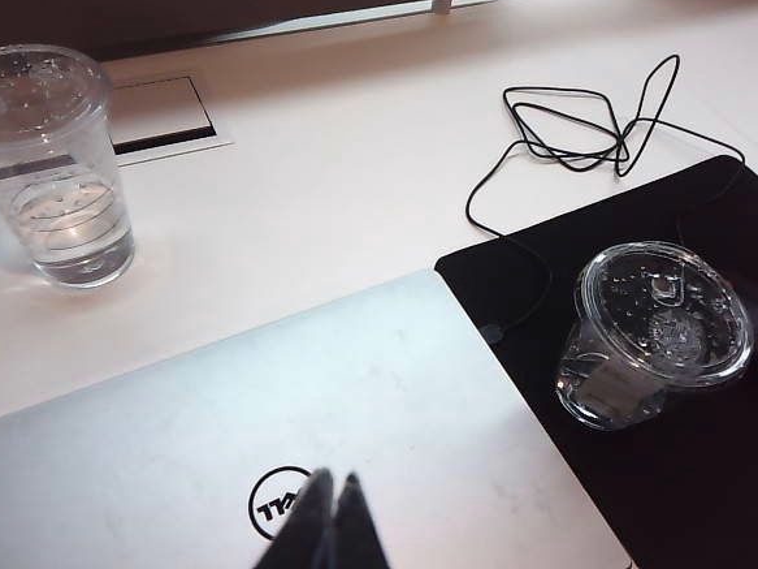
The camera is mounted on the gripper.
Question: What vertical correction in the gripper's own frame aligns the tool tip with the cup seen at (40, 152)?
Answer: down by 2.7 cm

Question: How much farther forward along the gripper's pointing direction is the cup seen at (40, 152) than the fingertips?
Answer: approx. 24.3 cm

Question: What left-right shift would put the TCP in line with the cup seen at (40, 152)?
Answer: left by 18.5 cm

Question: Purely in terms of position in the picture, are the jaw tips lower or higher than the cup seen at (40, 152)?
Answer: lower

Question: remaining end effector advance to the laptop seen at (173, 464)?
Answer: approx. 17.3 cm

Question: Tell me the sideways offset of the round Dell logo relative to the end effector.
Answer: left by 6.0 cm

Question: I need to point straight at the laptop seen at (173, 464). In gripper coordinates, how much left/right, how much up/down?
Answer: left by 11.8 cm and down by 18.7 cm

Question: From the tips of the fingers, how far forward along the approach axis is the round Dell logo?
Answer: approx. 16.4 cm

